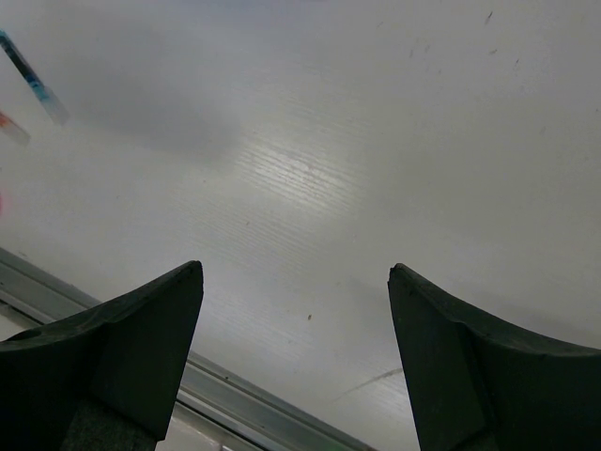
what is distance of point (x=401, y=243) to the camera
~31 cm

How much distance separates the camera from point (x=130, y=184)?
~37 cm

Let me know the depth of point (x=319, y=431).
~32 cm

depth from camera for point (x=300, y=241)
~33 cm

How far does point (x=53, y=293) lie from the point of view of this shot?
~39 cm

